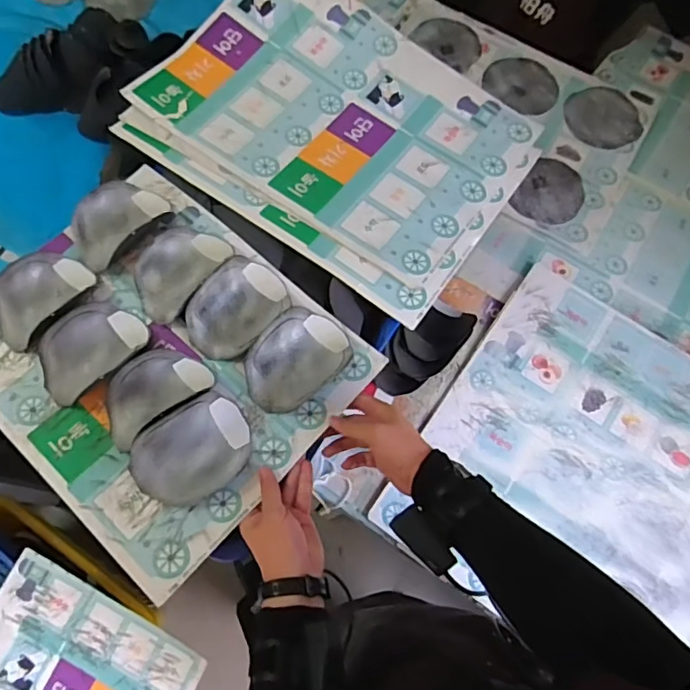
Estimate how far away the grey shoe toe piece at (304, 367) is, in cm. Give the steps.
Endpoints: (251, 400), (334, 322)
Physical size ≈ 14.1 cm
Size in the image = √((334 − 251)² + (400 − 322)²) = 114 px
Focal length ≈ 530 px
Depth = focal length × physical size / size in the image = 530 × 14.1 / 114 = 65.6 cm
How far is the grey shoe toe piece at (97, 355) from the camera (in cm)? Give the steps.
Endpoints: (47, 391), (138, 318)
Physical size ≈ 14.9 cm
Size in the image = √((138 − 47)² + (391 − 318)²) = 117 px
Depth = focal length × physical size / size in the image = 530 × 14.9 / 117 = 67.5 cm
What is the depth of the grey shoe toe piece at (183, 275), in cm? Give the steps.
Endpoints: (218, 237), (147, 316)
Physical size ≈ 14.0 cm
Size in the image = √((218 − 147)² + (316 − 237)²) = 106 px
Depth = focal length × physical size / size in the image = 530 × 14.0 / 106 = 70.0 cm
